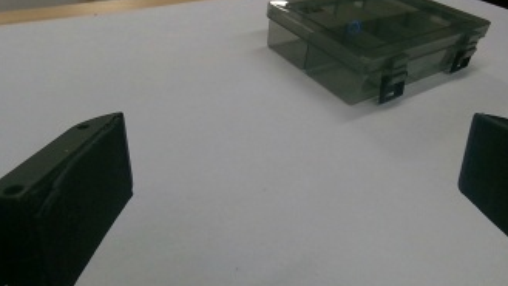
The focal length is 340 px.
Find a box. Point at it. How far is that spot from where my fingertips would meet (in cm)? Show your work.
Where the fingertips would meet: pixel (289, 138), depth ≈ 11.2 cm
Box: pixel (374, 37), depth ≈ 28.6 cm
Forward = object depth − fingertip depth = 28.6 − 11.2 = 17.4 cm
Right of the fingertips ≈ 8.9 cm
Down from the fingertips ≈ -7.5 cm
Distance = √(forward² + right² + down²) = √(17.4² + 8.9² + (-7.5)²) = 20.9 cm
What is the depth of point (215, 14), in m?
0.41
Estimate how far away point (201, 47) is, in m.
0.34
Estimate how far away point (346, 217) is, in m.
0.19
